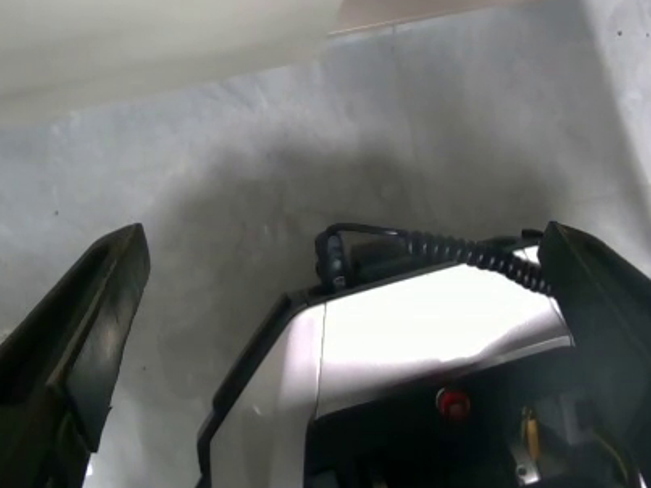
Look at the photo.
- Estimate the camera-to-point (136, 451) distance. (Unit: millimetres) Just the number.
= 671
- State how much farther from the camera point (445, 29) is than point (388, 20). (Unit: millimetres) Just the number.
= 145
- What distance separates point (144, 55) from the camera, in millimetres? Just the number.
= 393
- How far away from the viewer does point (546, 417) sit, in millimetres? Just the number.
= 478
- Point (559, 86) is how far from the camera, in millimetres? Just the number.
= 696
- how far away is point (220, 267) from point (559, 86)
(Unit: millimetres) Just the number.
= 492
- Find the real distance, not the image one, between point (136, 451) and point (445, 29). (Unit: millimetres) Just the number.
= 665
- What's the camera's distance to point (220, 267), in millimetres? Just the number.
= 659
